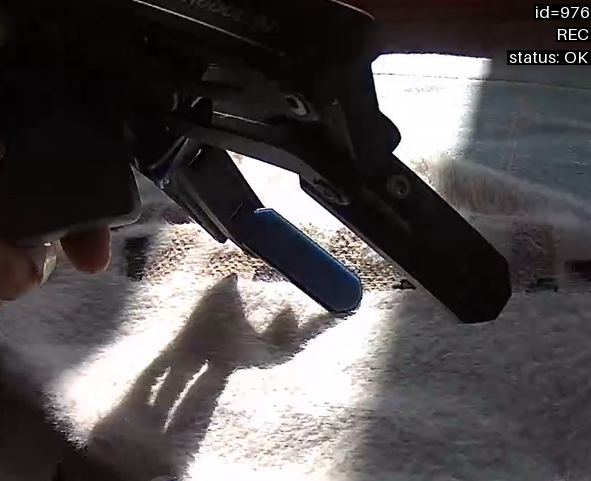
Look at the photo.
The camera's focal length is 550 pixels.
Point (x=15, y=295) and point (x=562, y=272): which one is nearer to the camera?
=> point (x=15, y=295)
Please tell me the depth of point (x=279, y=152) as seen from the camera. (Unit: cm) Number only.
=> 13.2
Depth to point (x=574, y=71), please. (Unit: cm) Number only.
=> 41.0
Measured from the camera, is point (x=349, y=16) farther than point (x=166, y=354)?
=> no
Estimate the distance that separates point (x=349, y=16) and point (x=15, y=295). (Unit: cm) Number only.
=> 12.1
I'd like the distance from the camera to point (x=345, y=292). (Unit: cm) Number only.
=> 22.3
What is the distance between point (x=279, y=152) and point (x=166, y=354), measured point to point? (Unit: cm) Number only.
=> 12.9
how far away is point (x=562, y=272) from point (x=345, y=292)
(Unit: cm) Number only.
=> 8.8
